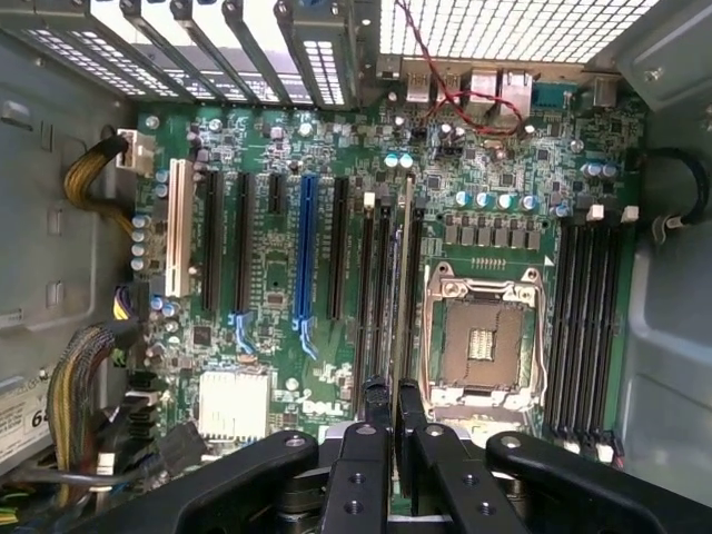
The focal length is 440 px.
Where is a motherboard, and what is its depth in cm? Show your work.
Position in the image: (319, 250)
Endpoints: (134, 273), (630, 265)
Size in pixels = √((630 − 134)² + (273 − 265)²) = 496 px
True size ≈ 32.4 cm
Depth = focal length × true size / size in pixels = 440 × 32.4 / 496 = 28.7 cm
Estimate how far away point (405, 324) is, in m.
0.284
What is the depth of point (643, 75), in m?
0.212
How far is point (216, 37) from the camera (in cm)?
18.9
